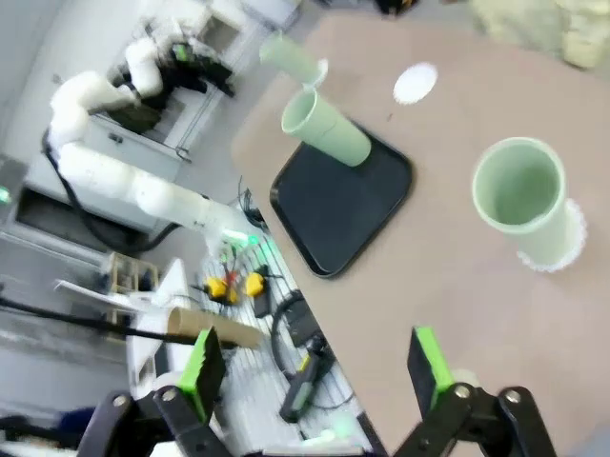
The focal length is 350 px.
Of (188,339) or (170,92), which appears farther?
(170,92)

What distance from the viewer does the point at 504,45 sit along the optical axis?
0.457 meters

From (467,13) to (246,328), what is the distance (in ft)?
6.878

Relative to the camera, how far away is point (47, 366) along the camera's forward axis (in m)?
2.518

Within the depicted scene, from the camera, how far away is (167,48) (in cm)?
88.7

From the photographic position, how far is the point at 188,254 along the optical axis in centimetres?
330.6

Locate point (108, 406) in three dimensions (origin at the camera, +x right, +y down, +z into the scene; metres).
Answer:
(-0.060, 0.051, 0.084)

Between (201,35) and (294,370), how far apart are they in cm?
397.9

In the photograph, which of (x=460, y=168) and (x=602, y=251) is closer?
(x=602, y=251)

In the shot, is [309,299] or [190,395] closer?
[190,395]

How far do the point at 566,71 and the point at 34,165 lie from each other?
4.890 meters

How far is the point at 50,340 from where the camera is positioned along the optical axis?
8.784 ft

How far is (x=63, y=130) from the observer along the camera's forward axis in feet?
2.387

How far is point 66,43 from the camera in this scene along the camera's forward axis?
2.776 meters

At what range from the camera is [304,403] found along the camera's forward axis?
2.410 ft

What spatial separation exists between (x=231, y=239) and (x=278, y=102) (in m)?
0.449

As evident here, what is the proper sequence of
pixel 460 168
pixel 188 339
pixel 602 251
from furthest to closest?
pixel 188 339
pixel 460 168
pixel 602 251

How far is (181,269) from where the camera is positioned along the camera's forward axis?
1327 mm

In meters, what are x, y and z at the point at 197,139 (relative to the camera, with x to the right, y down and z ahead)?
(-1.455, -1.333, 4.317)

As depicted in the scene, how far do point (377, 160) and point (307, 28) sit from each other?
3.218 m

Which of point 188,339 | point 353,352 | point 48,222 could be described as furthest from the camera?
point 48,222

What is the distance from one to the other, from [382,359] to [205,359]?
40.8 cm

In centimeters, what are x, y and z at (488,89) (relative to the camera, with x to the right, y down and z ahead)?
(29.3, -24.2, 46.8)
